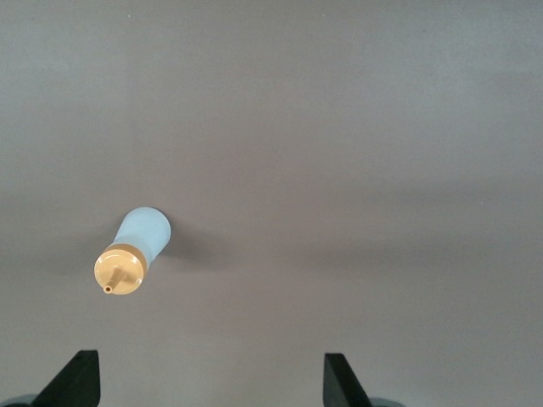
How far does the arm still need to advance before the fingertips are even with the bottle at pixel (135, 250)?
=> 25.5 centimetres.
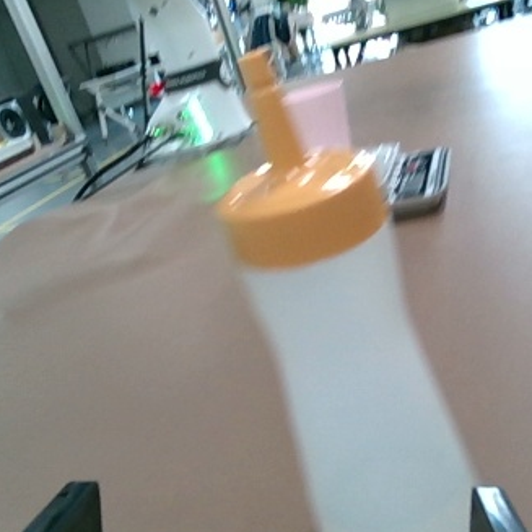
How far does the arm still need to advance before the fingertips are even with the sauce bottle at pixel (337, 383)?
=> 4.4 centimetres.
